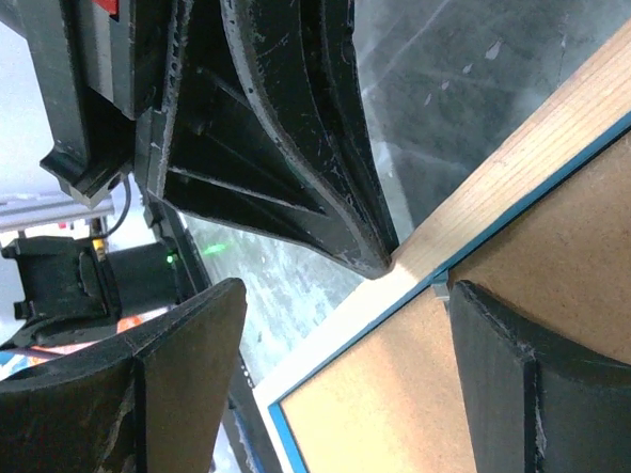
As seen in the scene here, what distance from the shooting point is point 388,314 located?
0.185 meters

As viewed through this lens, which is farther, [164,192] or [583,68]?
[164,192]

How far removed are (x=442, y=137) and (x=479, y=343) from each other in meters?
0.078

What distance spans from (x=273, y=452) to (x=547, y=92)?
342 millimetres

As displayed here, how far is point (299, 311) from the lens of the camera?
28.1cm

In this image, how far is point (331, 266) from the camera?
0.238 m

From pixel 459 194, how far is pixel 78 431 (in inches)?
4.12

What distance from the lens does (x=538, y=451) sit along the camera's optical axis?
71 millimetres

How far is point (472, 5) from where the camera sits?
135mm

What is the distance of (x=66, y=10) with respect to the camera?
0.279ft

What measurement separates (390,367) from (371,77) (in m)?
0.120

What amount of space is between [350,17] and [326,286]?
15.2 cm

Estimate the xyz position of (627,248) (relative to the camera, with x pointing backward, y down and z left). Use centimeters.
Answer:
(-11.0, 0.3, -8.0)

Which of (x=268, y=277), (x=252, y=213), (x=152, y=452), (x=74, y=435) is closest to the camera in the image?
(x=74, y=435)

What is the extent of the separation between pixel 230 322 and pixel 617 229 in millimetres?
108

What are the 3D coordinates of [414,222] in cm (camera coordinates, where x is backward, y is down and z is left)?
(-17.7, -0.5, -3.9)

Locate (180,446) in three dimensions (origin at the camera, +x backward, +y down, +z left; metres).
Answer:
(-0.102, 0.045, 0.028)

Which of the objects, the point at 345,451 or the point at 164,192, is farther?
the point at 345,451

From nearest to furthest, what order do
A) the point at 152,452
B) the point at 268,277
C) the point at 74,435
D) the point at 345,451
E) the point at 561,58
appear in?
1. the point at 74,435
2. the point at 152,452
3. the point at 561,58
4. the point at 345,451
5. the point at 268,277

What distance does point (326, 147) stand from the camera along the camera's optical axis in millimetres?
124

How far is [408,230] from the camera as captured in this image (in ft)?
0.593

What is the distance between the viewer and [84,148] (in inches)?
4.91

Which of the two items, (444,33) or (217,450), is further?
(217,450)
